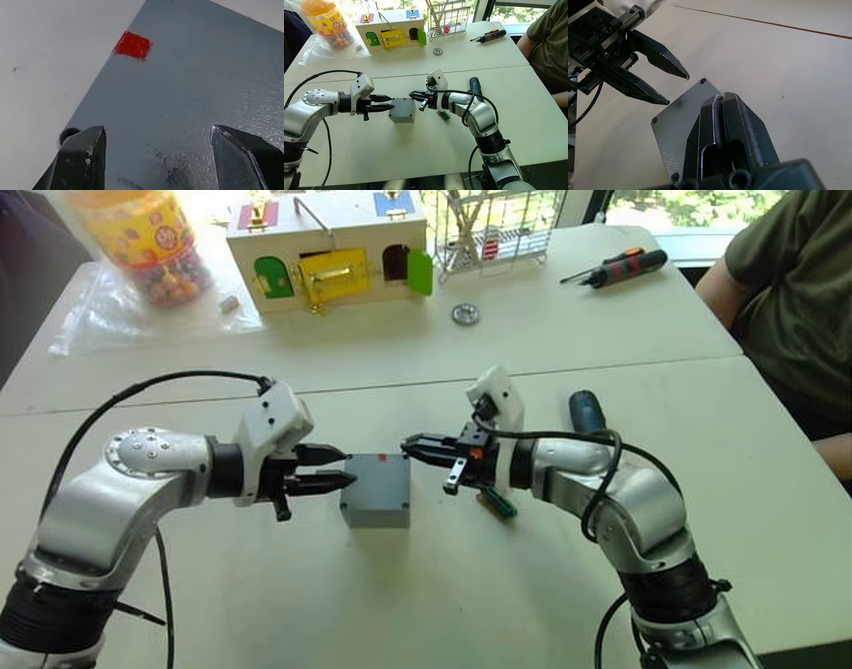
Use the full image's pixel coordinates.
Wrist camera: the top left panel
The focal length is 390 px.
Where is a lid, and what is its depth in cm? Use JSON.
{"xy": [209, 79], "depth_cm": 13.0}
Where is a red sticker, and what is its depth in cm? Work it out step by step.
Position in the image: (132, 47)
Opposite edges: (118, 41), (149, 51)
Apparent span = √((149 − 118)² + (51 − 41)²) = 33 px
True span ≈ 1.1 cm
Depth = focal length × true span ÷ apparent span = 390 × 1.1 ÷ 33 = 13.0 cm
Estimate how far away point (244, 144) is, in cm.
8.0
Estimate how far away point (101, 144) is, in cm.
8.7
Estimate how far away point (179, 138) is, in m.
0.12
